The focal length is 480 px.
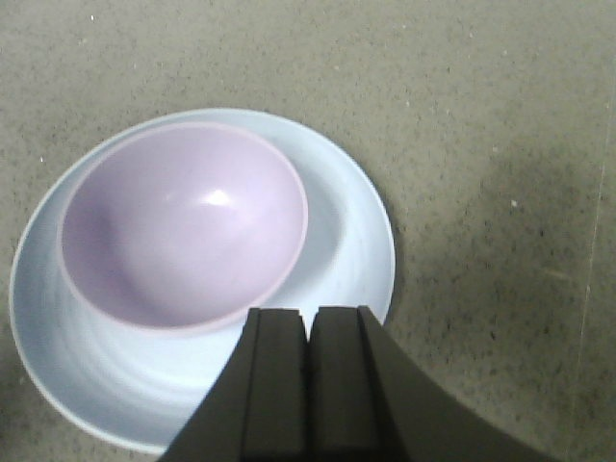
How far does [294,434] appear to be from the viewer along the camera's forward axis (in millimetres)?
73

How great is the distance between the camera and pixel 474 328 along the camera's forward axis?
29.1cm

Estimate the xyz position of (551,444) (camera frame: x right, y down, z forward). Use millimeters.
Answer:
(130, 122, 259)

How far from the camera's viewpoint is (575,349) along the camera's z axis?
0.940 ft

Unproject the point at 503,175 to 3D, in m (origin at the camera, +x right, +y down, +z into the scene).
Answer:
(0.142, -0.030, 0.351)

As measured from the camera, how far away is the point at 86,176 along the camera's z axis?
0.270 meters

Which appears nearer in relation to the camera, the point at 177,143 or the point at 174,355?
the point at 174,355

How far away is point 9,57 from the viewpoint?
1.327 ft

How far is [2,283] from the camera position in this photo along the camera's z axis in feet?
0.982

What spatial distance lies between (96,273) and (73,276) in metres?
0.021

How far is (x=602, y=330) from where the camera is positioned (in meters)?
0.293

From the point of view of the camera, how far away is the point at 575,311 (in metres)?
0.299

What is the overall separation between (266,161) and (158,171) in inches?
2.74

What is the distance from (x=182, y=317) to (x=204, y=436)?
0.207 meters

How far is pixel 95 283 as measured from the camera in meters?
0.253

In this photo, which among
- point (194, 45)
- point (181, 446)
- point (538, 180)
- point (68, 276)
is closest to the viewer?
point (181, 446)

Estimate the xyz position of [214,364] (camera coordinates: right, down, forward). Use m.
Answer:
(-0.054, 0.083, 0.270)

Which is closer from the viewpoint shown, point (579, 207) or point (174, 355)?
point (174, 355)

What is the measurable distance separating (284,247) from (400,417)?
21.3 cm

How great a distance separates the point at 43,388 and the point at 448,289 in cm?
23.2

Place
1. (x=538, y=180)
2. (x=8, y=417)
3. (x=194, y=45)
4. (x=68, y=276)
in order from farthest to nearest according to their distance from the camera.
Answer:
(x=194, y=45) → (x=538, y=180) → (x=8, y=417) → (x=68, y=276)

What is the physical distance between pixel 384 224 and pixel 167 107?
202 millimetres

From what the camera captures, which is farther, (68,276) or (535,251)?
(535,251)
